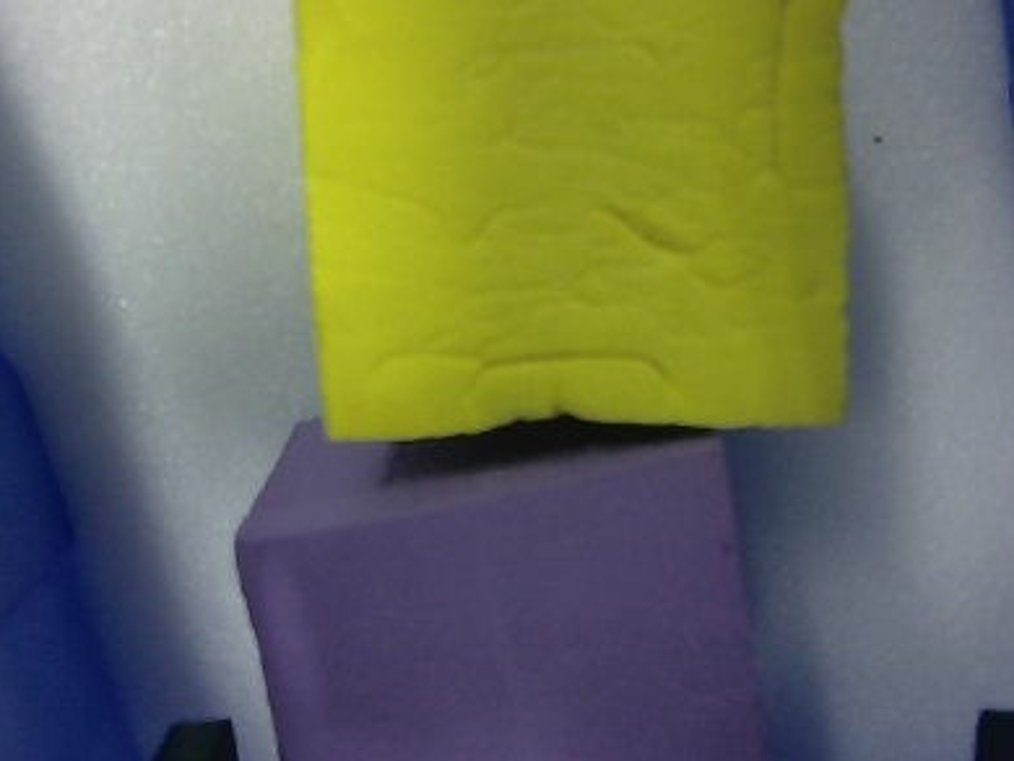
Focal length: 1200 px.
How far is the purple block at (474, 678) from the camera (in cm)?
13.7
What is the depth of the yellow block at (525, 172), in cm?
13.3
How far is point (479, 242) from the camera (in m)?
0.132
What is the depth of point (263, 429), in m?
0.194
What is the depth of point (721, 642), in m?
0.137
